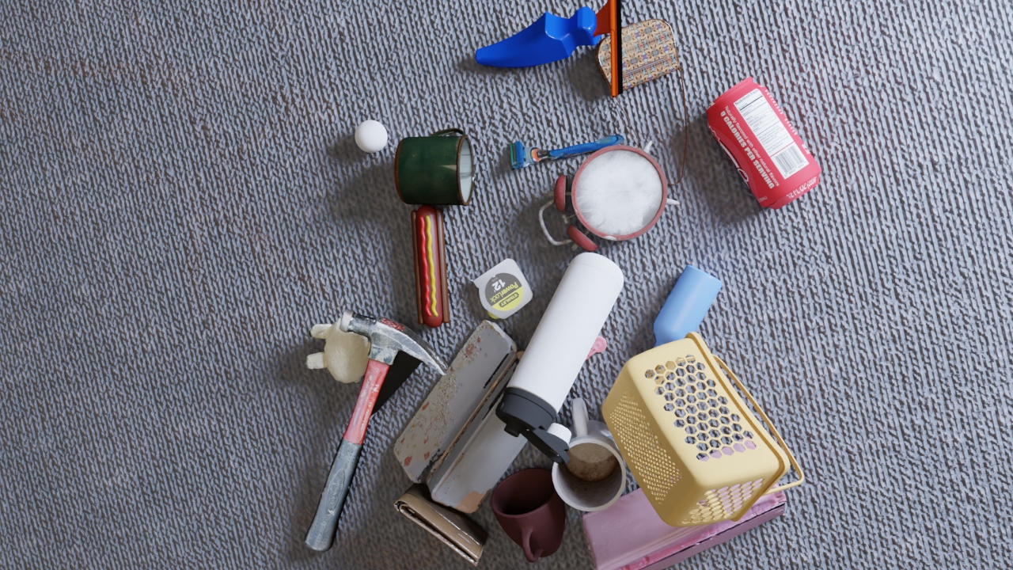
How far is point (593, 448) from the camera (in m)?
0.823
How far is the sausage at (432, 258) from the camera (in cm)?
91.0
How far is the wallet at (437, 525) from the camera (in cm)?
89.3
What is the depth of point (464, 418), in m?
0.865
